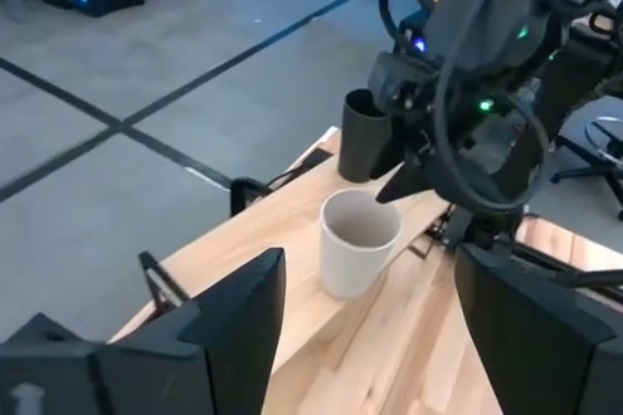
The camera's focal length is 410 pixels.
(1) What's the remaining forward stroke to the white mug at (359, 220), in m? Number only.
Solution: 0.343
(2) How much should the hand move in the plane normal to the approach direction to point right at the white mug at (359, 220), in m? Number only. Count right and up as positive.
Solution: [0.022, -0.139]
